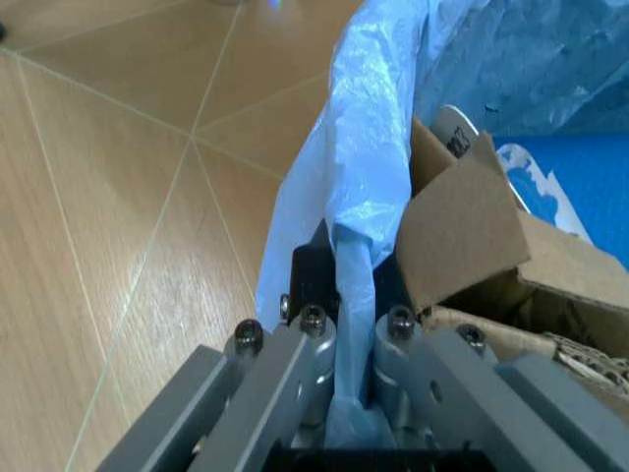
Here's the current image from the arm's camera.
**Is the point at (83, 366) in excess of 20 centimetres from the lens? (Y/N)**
Y

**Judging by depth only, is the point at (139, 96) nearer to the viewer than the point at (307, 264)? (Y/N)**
N

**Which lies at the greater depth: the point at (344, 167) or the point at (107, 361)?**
point at (107, 361)

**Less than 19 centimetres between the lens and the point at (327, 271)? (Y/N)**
Y

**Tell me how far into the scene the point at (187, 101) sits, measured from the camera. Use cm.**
37.9

